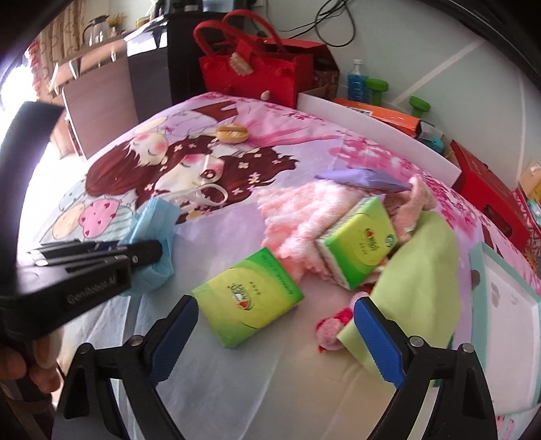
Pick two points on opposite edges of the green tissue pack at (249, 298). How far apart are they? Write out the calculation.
Actual size ≈ 4.4 cm
Edge pixels: (230, 268), (266, 325)
Apparent size = √((266 − 230)² + (325 − 268)²) = 67 px
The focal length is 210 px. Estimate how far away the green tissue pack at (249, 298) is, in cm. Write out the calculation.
Distance from the camera = focal length × actual size / apparent size = 210 × 4.4 / 67 = 13.8 cm
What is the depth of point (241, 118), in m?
0.332
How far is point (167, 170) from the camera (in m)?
0.232
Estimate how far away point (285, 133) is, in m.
0.312
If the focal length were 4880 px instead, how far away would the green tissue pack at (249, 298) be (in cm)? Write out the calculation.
Distance from the camera = focal length × actual size / apparent size = 4880 × 4.4 / 67 = 320.5 cm
